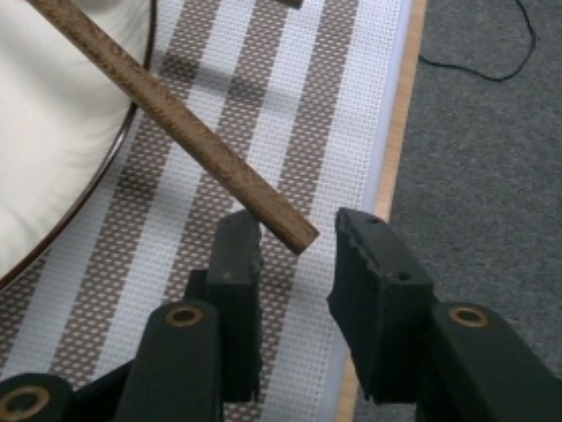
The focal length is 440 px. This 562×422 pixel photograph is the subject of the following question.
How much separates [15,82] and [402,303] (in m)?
0.12

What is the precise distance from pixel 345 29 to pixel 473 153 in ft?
2.69

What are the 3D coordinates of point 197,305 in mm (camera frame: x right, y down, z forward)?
(-14, 15, 71)

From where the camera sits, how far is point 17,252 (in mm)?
101

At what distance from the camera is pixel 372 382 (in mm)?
76

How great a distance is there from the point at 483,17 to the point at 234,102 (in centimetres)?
102.7

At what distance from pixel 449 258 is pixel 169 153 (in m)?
0.78

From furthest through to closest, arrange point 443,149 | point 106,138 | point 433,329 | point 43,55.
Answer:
point 443,149
point 43,55
point 106,138
point 433,329

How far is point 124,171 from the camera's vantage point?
12.8 centimetres

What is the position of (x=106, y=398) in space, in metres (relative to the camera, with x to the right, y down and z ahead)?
(-0.026, 0.028, 0.064)

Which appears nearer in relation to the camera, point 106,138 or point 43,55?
point 106,138

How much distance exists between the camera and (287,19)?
14.8 cm

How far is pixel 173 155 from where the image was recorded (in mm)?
131

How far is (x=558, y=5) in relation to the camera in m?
1.01

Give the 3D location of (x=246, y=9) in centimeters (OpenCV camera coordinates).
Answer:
(-1.2, -6.7, 14.7)

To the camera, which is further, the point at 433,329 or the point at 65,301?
the point at 65,301

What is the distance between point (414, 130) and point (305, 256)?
817 millimetres

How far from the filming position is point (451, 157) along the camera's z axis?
2.881ft

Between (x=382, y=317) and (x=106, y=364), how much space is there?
78 mm

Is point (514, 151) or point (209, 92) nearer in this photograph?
point (209, 92)

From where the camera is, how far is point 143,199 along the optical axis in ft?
0.41

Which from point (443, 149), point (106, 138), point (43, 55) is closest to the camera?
point (106, 138)

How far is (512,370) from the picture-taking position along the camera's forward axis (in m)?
0.06
